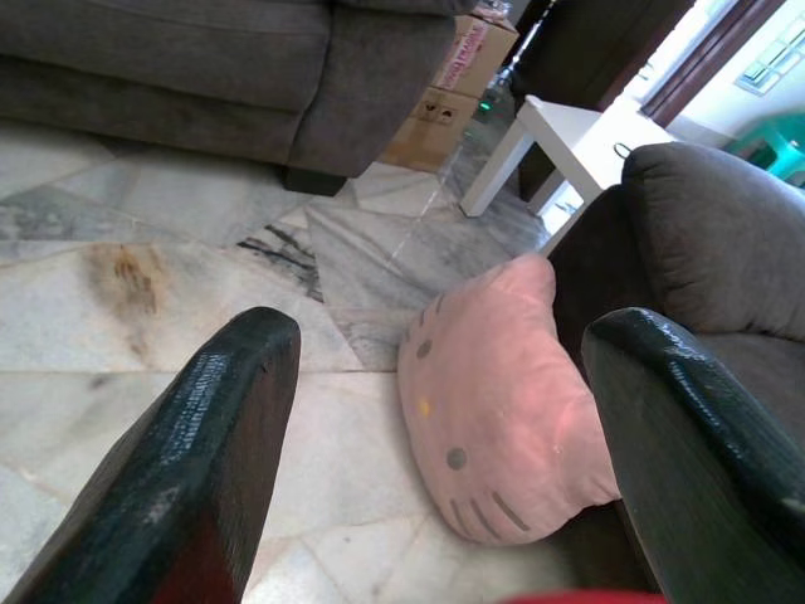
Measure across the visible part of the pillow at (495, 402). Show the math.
True size ≈ 39.8 cm
Endpoints: (460, 289), (538, 538)
Size in pixels = √((538 − 460)² + (538 − 289)²) = 261 px
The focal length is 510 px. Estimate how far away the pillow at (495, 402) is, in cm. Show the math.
Depth = focal length × true size / size in pixels = 510 × 39.8 / 261 = 77.8 cm
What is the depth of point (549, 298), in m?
0.826
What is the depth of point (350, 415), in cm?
86.6
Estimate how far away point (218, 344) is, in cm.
7.9
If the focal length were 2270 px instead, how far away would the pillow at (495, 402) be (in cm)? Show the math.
Depth = focal length × true size / size in pixels = 2270 × 39.8 / 261 = 346.2 cm
